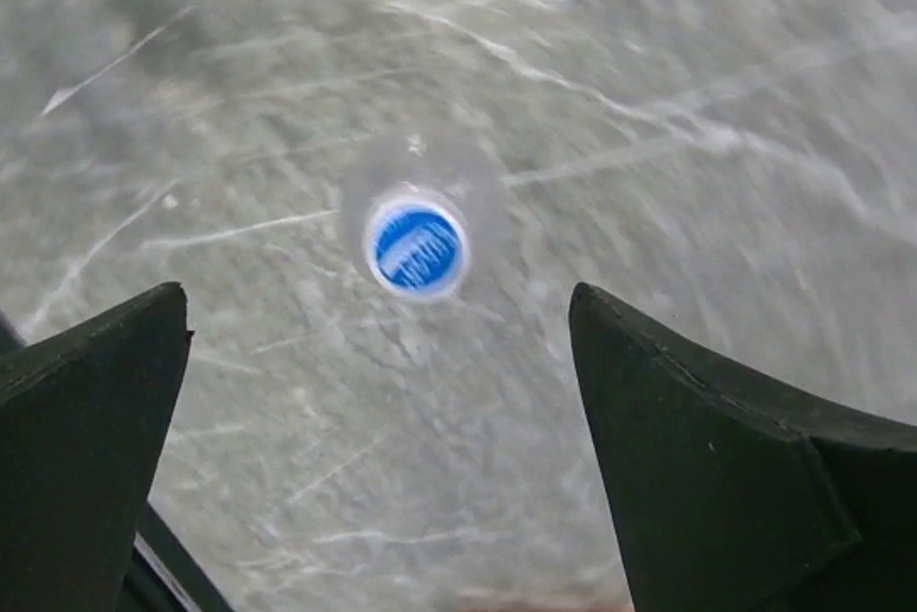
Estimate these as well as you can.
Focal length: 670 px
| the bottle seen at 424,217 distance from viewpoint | 15.8 inches |
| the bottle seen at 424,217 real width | 3.9 inches |
